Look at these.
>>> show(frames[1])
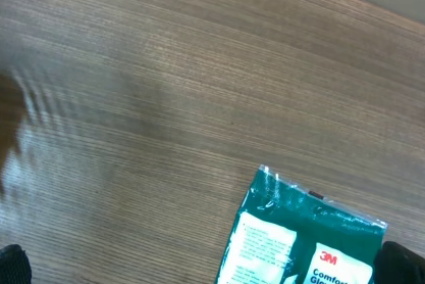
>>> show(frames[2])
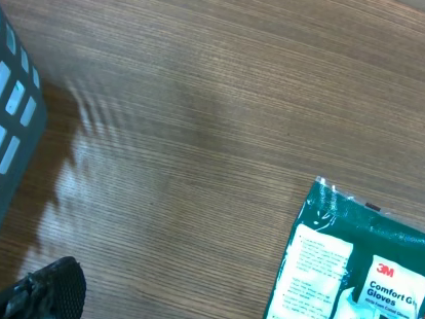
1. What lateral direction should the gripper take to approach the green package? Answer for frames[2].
Right
